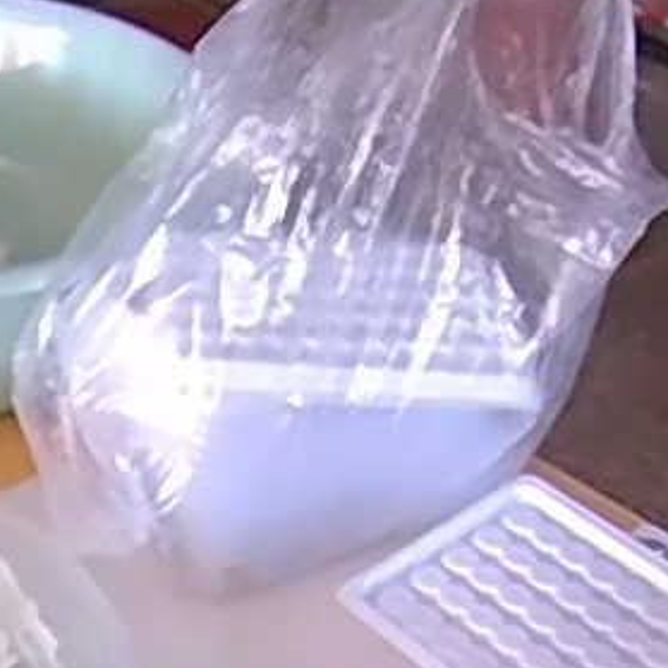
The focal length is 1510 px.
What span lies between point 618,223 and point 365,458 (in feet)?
0.392

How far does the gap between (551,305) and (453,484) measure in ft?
0.279

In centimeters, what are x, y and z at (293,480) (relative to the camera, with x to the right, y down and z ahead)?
(-1.4, 4.8, 50.0)

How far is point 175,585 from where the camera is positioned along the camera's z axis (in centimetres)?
50.2

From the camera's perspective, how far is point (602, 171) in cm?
43.3

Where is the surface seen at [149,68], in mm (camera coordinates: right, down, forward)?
(-87, -125, 711)

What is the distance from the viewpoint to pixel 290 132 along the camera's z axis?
0.431 meters

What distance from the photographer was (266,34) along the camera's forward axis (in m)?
0.453

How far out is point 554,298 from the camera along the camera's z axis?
463mm

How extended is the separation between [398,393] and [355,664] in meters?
0.108

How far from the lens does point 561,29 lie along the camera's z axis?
1.650 feet

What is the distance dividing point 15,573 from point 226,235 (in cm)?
12.6

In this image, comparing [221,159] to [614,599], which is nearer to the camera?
[221,159]

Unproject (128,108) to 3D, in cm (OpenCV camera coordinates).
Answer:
(-9.7, -10.6, 71.0)

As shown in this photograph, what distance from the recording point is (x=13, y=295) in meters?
0.513

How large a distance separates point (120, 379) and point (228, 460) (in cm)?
4.6

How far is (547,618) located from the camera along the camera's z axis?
0.481 meters

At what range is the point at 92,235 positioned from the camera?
20.40 inches

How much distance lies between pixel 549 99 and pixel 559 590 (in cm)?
16.2
